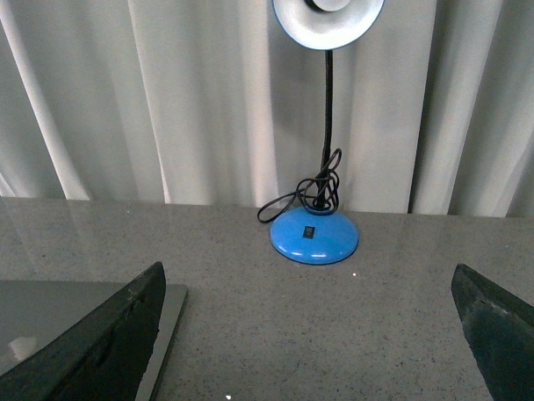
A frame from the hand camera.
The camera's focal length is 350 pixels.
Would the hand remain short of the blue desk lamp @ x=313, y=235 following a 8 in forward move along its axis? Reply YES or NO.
YES

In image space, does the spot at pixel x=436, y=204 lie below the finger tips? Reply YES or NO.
NO

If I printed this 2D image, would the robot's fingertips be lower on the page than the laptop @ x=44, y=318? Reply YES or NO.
NO

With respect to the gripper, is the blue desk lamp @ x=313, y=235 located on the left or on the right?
right

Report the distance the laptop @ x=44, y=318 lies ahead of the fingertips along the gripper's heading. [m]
0.203 m

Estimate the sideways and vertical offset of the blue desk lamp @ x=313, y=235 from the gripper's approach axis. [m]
right: 0.051 m and down: 0.245 m

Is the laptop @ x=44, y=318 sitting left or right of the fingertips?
left

